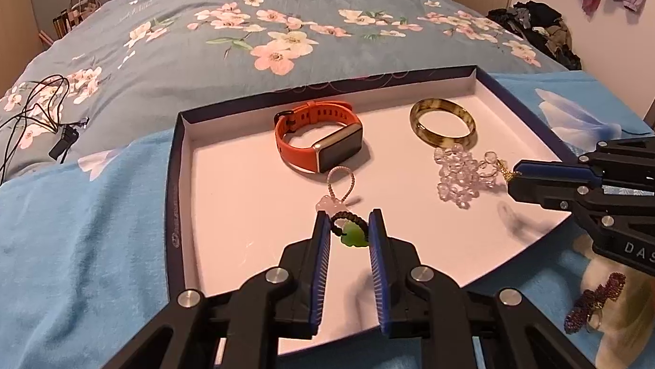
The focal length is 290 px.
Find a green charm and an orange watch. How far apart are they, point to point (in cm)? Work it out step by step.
Green charm: pixel (353, 236), depth ≈ 13.1 cm
Orange watch: pixel (342, 144), depth ≈ 20.4 cm
Offset across the image ≈ 4.3 cm
Depth offset = 20.4 − 13.1 = 7.3 cm
Straight-line distance = √(offset across the image² + depth offset²) = √(4.3² + 7.3²) = 8.5 cm
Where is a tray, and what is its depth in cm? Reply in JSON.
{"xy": [237, 204], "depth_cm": 18.4}
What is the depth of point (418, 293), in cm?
7.5
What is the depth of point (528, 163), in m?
0.159
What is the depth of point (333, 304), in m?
0.141
